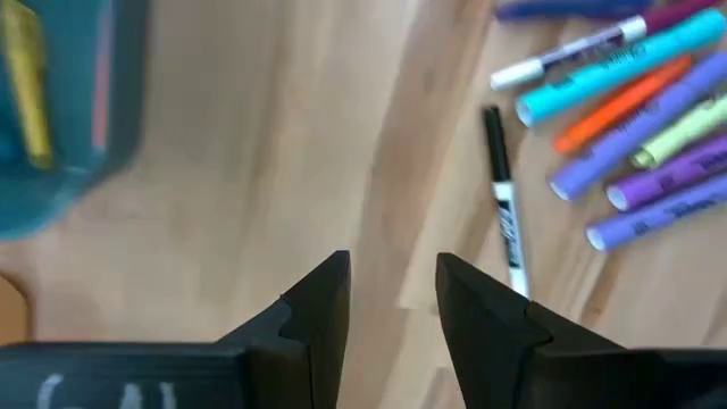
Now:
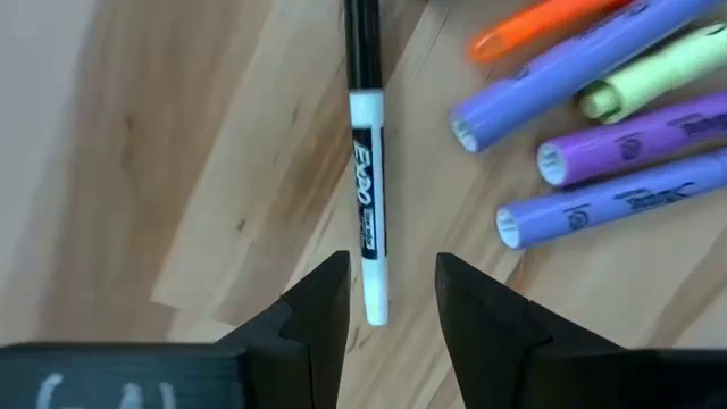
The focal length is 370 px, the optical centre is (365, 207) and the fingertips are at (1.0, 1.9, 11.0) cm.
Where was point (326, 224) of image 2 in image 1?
[486, 250]
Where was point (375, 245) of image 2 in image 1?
[518, 260]
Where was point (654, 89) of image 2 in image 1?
[675, 146]
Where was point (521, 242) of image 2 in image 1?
[606, 247]
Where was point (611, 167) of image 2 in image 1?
[656, 193]
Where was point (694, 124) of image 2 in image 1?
[708, 160]
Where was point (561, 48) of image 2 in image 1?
[609, 136]
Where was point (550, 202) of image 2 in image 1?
[619, 220]
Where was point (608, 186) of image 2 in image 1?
[657, 205]
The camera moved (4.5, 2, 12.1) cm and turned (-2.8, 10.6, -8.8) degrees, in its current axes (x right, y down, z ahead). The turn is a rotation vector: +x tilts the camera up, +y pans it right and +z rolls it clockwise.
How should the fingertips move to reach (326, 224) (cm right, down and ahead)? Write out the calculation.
In image 1: (486, 250)
Lens distortion: small
Without the rotation = (486, 250) rotated by (2.8, -10.6, 8.8) degrees = (407, 243)
Shift in x = 407 - 326 = 81 px
Pixels from centre = 407 - 365 = 42 px
Depth = (focal length * move right - pixels from centre * move ahead) / shift = (370 * 4.5 - 42 * 12.1) / 81 = (1665 - 508.2) / 81 = 1156.8 / 81 = 14.3 cm
Right of the camera = (x - centre x) * depth / focal length = (326 - 365) * 14.3 / 370 = -1.5 cm
Down from the camera = (y - centre y) * depth / focal length = (224 - 207) * 14.3 / 370 = 0.7 cm
Offset = (right, down, depth) - fingertips = (-1.5, 0.7, 14.3) - (1.0, 1.9, 11.0) = (-2.5, -1.2, 3.3) cm
Would the fingertips close on that exact spot? no
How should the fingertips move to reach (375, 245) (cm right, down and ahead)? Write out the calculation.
In image 1: (518, 260)
Lens distortion: small
Without the rotation = (518, 260) rotated by (2.8, -10.6, 8.8) degrees = (434, 256)
Shift in x = 434 - 375 = 59 px
Pixels from centre = 434 - 365 = 69 px
Depth = (focal length * move right - pixels from centre * move ahead) / shift = (370 * 4.5 - 69 * 12.1) / 59 = (1665 - 834.9) / 59 = 830.1 / 59 = 14.1 cm
Right of the camera = (x - centre x) * depth / focal length = (375 - 365) * 14.1 / 370 = 0.4 cm
Down from the camera = (y - centre y) * depth / focal length = (245 - 207) * 14.1 / 370 = 1.4 cm
Offset = (right, down, depth) - fingertips = (0.4, 1.4, 14.1) - (1.0, 1.9, 11.0) = (-0.6, -0.5, 3.1) cm
Would the fingertips close on that exact spot? no
